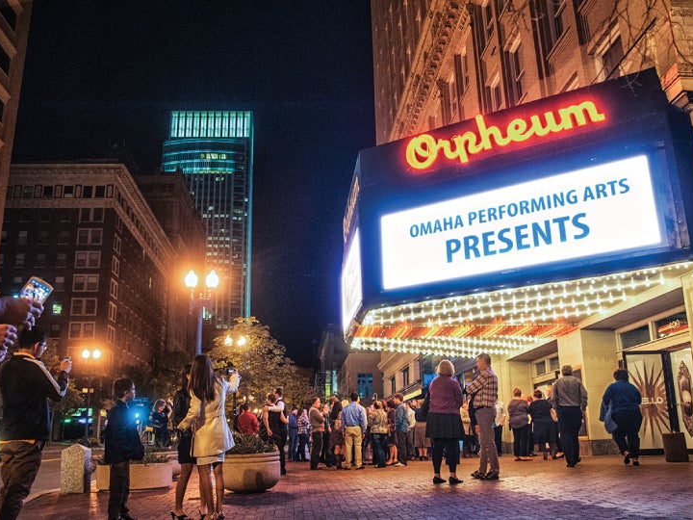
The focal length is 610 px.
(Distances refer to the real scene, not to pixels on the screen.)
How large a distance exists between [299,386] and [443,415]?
159ft

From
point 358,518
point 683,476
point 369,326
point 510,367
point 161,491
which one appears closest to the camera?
point 358,518

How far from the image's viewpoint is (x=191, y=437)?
7590mm

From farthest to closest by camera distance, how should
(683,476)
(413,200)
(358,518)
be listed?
(413,200), (683,476), (358,518)

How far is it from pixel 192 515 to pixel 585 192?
9.53 meters

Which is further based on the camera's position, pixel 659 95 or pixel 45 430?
pixel 659 95

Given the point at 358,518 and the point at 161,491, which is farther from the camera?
the point at 161,491

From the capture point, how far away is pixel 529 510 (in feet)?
22.7

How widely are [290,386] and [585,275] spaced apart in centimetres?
4023

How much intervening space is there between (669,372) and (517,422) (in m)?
4.26

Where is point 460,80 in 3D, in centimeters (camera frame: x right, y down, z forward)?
(542, -854, 2892)

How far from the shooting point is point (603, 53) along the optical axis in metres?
17.2

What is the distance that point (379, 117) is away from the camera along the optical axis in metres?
51.8

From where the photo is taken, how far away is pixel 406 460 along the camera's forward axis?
61.4 feet

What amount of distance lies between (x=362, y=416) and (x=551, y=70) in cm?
1277

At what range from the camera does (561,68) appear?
1903cm

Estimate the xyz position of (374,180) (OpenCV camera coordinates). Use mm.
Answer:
(742, -2081, 15878)

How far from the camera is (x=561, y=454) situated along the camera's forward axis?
19.0m

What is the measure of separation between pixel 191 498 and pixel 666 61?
13056mm

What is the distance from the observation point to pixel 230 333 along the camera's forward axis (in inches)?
1506

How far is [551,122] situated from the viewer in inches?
545

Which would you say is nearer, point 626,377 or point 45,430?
point 45,430

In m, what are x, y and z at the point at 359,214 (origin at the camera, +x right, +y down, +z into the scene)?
(0.33, -1.18, 15.67)
